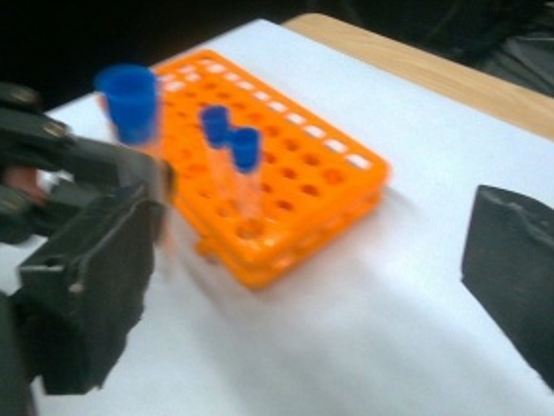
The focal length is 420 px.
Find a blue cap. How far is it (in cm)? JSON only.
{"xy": [125, 83], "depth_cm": 12.7}
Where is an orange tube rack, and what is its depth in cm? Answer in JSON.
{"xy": [325, 174], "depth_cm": 28.1}
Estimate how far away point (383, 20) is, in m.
1.499
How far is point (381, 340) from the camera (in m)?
0.243
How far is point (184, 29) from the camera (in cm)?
115.5
